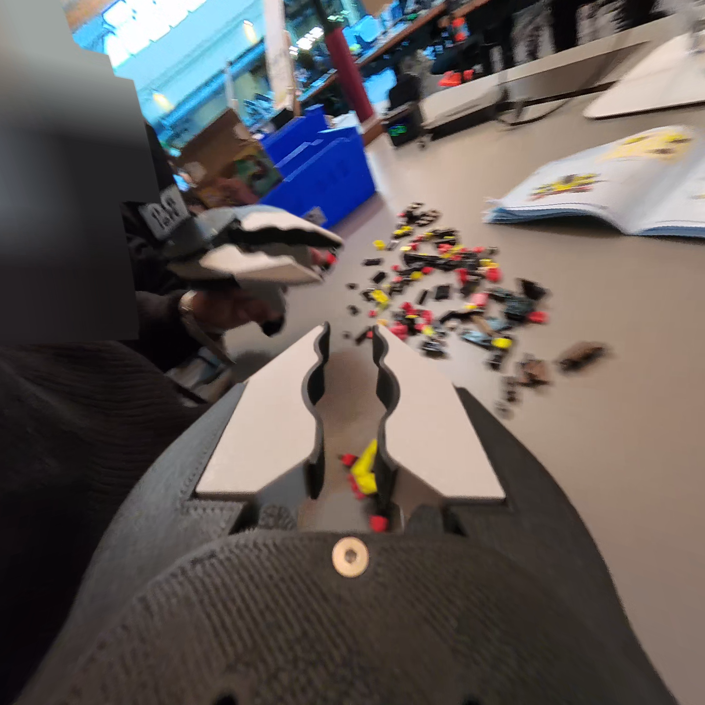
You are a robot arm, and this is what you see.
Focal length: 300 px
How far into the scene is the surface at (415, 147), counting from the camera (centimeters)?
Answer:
about 58.4 centimeters
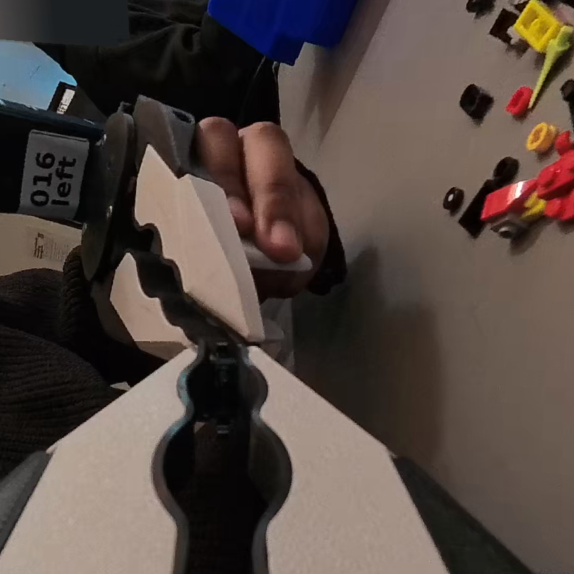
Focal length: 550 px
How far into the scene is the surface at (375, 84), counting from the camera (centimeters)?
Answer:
about 36.1 centimeters
